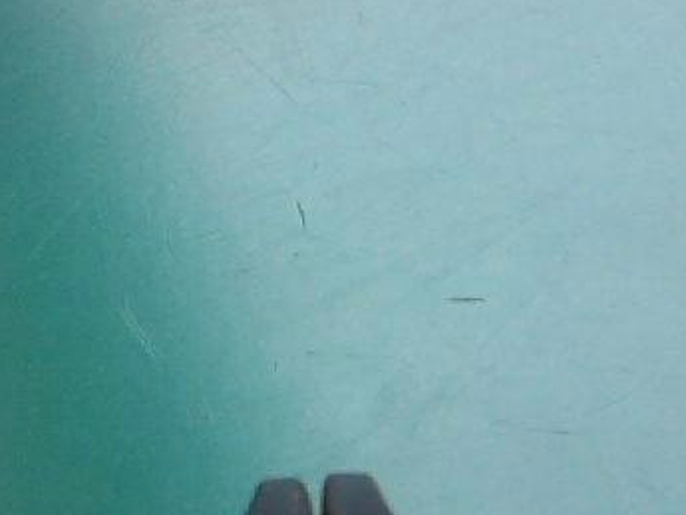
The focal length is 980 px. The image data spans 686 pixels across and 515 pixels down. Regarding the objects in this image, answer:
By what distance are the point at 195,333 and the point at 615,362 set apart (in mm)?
107

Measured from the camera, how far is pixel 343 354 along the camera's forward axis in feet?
0.82

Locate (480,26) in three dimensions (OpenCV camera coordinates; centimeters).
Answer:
(4.0, -6.8, 29.6)

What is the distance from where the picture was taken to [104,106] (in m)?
0.29

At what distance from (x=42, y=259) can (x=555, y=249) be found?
0.456 ft

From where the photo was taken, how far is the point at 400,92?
0.943 feet

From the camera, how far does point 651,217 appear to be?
0.864 feet

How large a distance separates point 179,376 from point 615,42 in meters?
0.16

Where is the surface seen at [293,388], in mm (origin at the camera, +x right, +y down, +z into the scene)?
(-13, 33, 248)

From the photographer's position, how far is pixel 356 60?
0.29 m

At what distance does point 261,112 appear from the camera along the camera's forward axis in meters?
0.29

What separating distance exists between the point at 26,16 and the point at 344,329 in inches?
5.85

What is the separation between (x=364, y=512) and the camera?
104 mm

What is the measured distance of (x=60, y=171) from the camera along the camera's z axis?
283 millimetres

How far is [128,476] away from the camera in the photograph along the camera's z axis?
0.24m

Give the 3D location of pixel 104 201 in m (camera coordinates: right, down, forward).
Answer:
(-0.068, -0.016, 0.277)

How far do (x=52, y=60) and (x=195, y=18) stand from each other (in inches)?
1.80

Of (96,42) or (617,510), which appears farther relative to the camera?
(96,42)

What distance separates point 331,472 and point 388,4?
14.5cm
